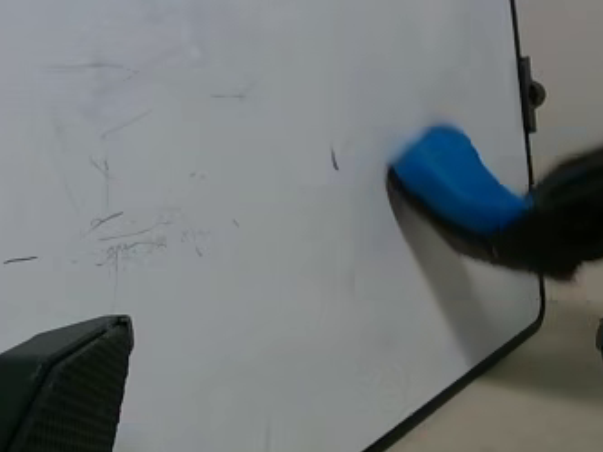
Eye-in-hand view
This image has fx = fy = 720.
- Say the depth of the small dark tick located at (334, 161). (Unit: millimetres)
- 197 millimetres
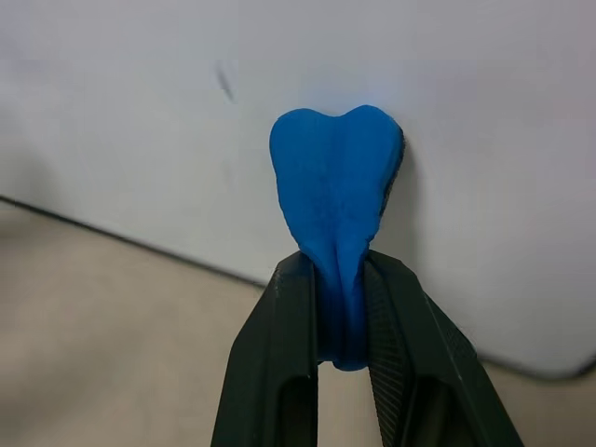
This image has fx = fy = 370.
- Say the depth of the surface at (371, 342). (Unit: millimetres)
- 80 millimetres
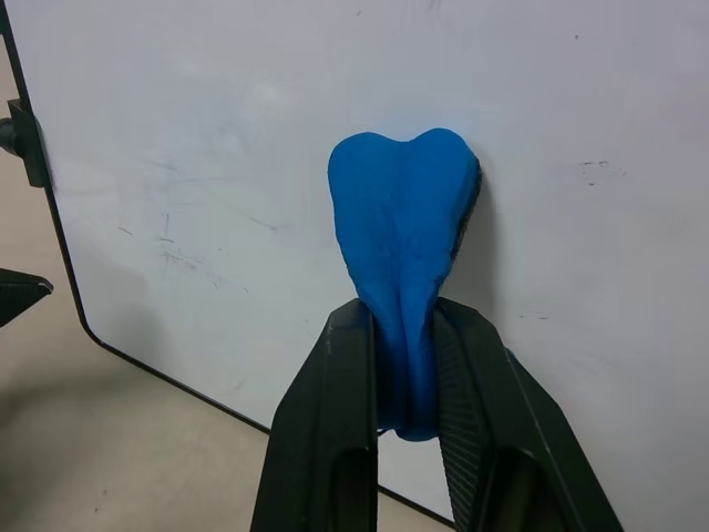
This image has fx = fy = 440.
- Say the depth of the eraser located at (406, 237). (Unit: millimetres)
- 97 millimetres
